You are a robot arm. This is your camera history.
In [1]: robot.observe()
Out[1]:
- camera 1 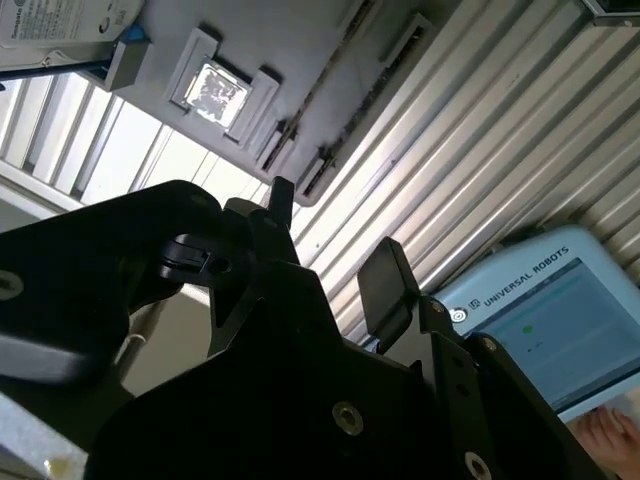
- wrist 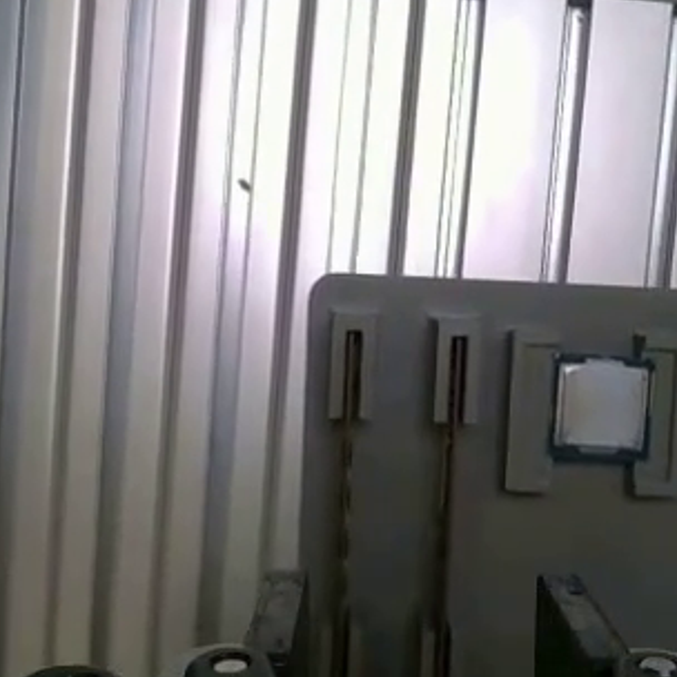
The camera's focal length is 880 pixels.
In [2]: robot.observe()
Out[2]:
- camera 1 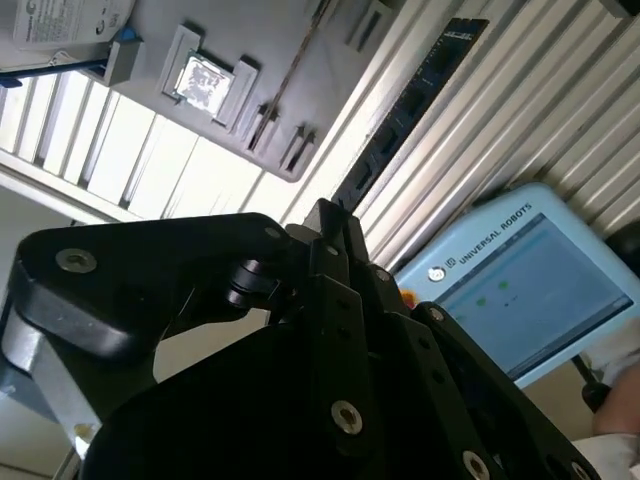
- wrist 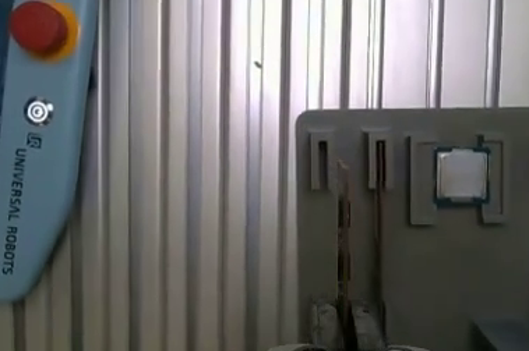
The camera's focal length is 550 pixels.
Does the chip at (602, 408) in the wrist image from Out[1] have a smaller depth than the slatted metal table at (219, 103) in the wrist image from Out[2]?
yes

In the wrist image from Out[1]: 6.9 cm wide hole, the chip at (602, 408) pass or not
yes

